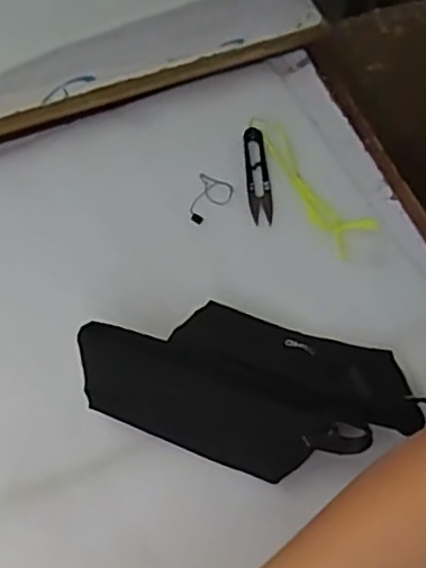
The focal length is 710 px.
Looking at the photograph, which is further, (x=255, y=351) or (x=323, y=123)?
(x=323, y=123)

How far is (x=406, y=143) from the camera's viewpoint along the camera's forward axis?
139.8 cm

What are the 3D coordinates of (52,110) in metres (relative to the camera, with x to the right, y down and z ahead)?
(-0.150, -0.158, 0.678)

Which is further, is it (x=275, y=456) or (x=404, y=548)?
(x=275, y=456)

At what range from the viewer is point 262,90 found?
0.739 meters

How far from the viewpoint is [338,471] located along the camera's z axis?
1.748ft

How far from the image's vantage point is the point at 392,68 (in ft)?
3.805

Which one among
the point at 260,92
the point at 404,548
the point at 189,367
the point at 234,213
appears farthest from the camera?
the point at 260,92

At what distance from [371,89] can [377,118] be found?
0.099m

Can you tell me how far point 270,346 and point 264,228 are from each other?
0.490 feet

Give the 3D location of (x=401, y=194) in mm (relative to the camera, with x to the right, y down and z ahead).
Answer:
(177, -82, 697)

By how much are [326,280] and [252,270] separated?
68mm

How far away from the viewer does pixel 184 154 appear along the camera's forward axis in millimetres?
693

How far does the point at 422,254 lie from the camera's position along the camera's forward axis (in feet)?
2.216

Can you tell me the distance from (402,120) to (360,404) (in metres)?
0.916

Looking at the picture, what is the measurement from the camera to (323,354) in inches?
22.22

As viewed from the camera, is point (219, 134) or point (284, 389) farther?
point (219, 134)

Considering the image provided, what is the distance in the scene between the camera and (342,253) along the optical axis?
668 mm

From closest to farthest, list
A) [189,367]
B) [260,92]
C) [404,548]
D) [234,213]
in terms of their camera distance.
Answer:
[404,548]
[189,367]
[234,213]
[260,92]

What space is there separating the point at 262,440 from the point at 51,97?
37.4 cm

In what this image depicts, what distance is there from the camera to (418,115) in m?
1.319

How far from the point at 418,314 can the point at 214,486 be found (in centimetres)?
25.1

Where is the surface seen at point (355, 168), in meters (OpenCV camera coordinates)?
(0.137, -0.109, 0.712)
